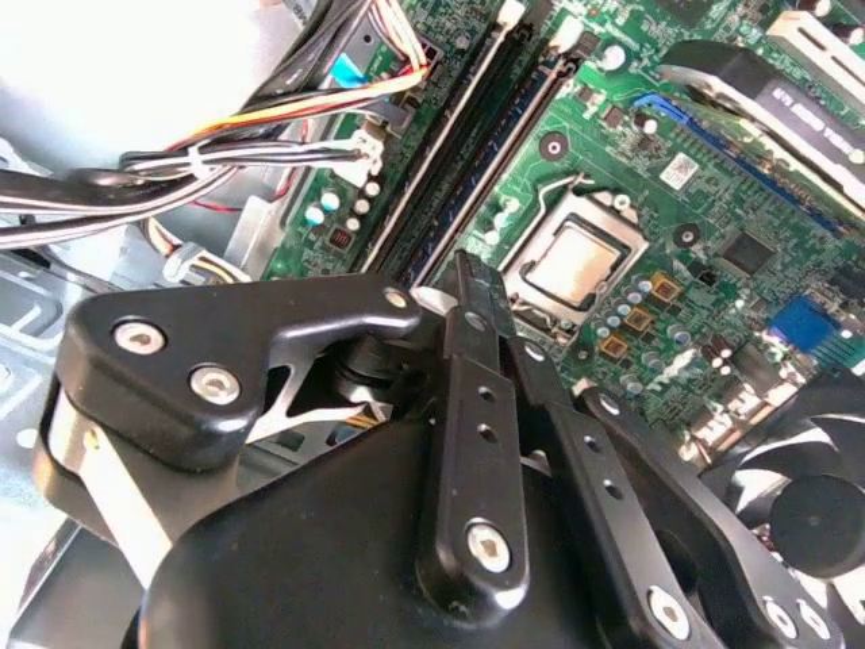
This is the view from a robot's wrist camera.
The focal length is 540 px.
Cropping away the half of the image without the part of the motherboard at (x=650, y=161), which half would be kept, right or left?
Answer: Right.
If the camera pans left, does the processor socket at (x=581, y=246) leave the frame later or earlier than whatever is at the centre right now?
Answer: Earlier.
